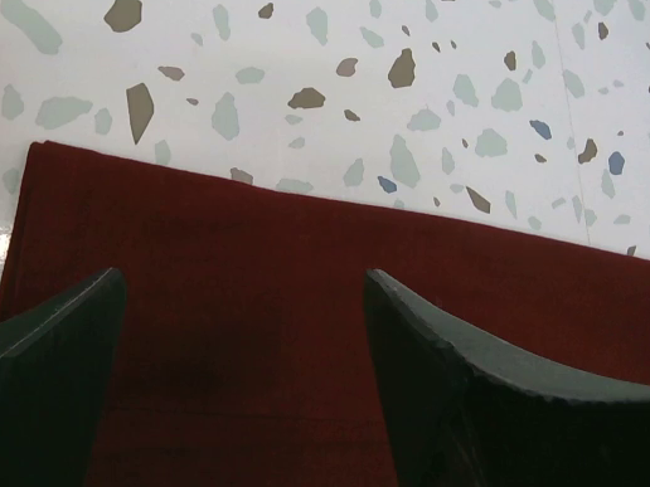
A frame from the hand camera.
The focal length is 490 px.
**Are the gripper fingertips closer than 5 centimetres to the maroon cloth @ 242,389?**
nope

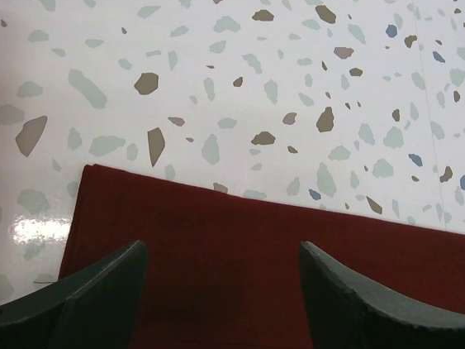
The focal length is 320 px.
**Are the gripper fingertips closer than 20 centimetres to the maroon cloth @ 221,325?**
yep

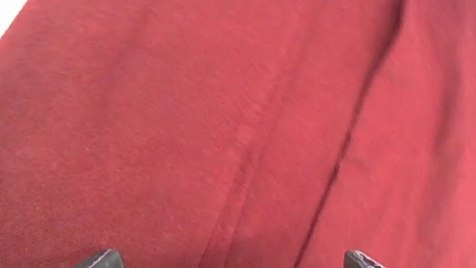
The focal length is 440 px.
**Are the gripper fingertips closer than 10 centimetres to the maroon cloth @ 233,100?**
yep

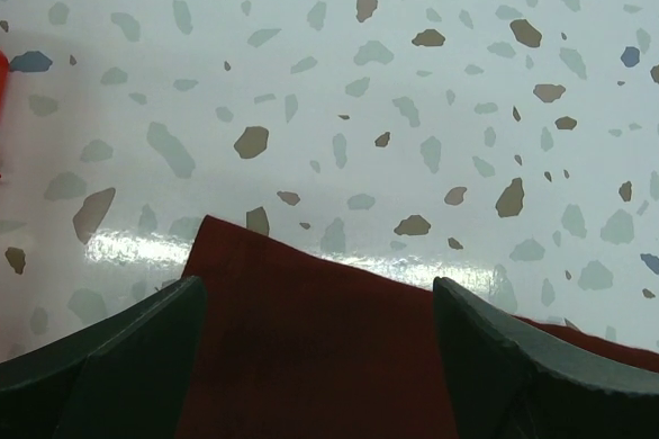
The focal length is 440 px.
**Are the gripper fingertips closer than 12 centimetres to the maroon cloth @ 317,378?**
yep

